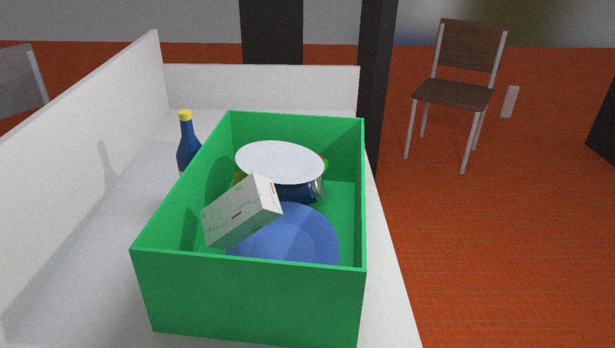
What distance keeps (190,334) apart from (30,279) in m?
0.368

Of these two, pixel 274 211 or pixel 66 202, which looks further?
pixel 66 202

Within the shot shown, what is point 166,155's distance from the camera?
1377 millimetres

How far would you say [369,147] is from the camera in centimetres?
217.1

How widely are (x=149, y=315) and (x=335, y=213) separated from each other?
546 mm

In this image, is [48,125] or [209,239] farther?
[48,125]

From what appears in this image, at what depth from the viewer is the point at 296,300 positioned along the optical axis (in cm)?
68.8

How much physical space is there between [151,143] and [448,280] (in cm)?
139.1

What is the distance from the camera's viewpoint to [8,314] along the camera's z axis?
0.765 metres

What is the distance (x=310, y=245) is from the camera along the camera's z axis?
2.983 feet

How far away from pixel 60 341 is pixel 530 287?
1794 millimetres

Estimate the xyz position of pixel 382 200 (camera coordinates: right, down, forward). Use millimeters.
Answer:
(437, 155, 2314)

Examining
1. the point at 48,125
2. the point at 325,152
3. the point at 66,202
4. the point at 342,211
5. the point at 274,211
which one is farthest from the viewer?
the point at 325,152

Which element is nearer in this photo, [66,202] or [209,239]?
[209,239]

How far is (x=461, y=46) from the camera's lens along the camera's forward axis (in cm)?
259.6

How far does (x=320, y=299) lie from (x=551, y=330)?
4.515ft

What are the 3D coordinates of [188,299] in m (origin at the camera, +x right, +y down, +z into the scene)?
(-0.216, 0.227, 0.719)

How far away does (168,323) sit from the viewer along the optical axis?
765 millimetres

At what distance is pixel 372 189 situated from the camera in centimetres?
122.4

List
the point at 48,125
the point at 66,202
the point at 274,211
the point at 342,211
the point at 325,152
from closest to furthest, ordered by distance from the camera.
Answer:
the point at 274,211, the point at 48,125, the point at 66,202, the point at 342,211, the point at 325,152

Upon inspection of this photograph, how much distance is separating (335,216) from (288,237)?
8.68 inches

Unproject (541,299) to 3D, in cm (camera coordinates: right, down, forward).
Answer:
(101.2, 54.1, 172.0)

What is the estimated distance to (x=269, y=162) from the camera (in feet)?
3.334
